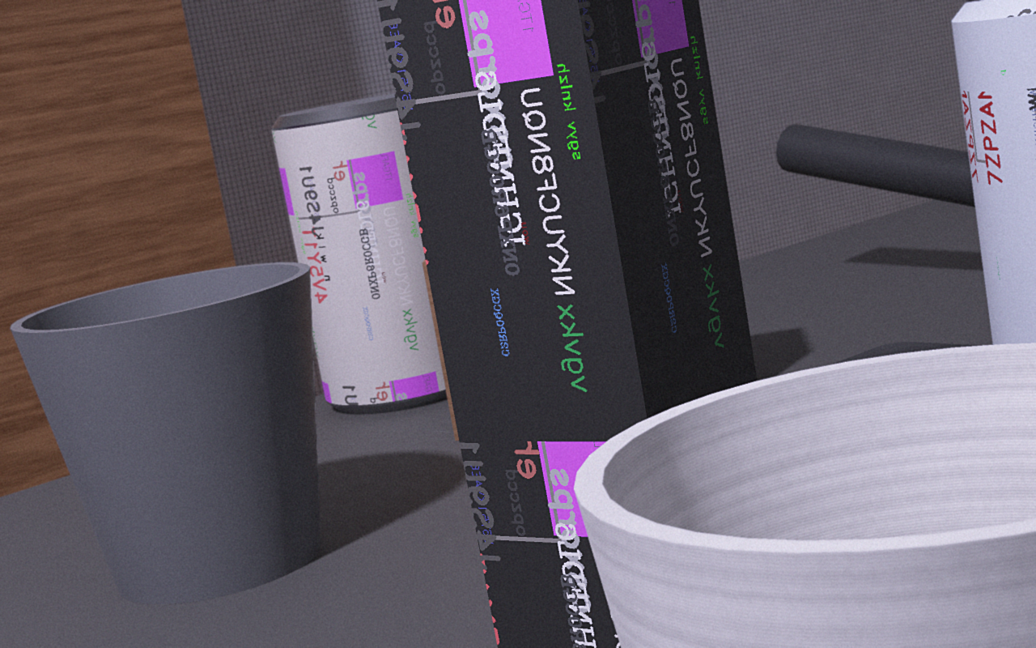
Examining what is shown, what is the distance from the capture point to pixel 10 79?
5.522ft

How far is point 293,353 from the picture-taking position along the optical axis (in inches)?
19.09

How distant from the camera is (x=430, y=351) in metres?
0.678

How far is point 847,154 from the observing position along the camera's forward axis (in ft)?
2.419

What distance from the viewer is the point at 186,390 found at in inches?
18.25

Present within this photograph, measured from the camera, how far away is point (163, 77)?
178.3cm

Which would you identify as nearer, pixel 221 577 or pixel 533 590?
pixel 533 590

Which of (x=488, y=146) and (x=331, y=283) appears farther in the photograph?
(x=331, y=283)

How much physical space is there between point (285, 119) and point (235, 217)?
7.807ft

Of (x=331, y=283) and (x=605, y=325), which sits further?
(x=331, y=283)

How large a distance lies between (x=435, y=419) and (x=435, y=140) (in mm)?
355

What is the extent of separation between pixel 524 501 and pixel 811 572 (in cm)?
17.2

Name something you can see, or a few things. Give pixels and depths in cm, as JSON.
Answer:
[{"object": "cup", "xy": [188, 425], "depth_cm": 46.7}]

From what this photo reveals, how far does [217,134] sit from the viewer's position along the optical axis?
2.989m

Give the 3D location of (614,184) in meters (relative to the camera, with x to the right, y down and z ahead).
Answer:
(0.016, -0.024, 0.291)

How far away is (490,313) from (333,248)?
1.203 feet

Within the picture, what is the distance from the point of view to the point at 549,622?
32.0 cm

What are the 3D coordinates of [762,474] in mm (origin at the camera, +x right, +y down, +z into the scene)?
(30, 18, 208)
